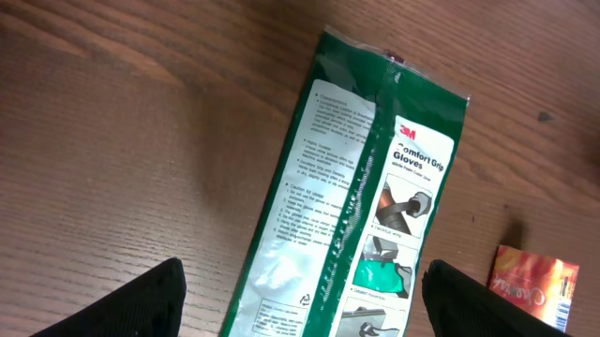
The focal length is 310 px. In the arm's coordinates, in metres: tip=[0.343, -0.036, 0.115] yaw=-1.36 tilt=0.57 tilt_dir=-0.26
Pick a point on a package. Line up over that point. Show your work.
Package: pixel (325, 285)
Spot straight below the gripper: (250, 224)
Error right in the picture ≈ 0.052 m
Error up in the picture ≈ -0.043 m
Picture right, in the arm's axes = (cos(yaw), sin(yaw)) = (cos(-1.36), sin(-1.36)) = (0.209, -0.978)
Picture up, in the arm's axes = (-sin(yaw), cos(yaw)) = (0.978, 0.209)
Move = error right × picture right + error up × picture up = 0.052 × (0.209, -0.978) + (-0.043) × (0.978, 0.209) = (-0.031, -0.060) m
New position = tip + move = (0.343, -0.036) + (-0.031, -0.060) = (0.312, -0.096) m
Length of the move = √((-0.031)² + (-0.060)²) = 0.068 m
Already lined up (within 0.02 m)? 0.068 ≥ 0.02, so no
